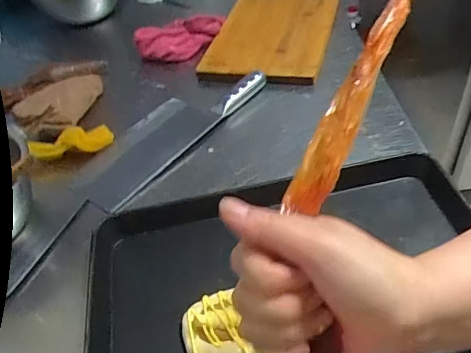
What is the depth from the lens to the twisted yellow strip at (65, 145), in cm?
60.8
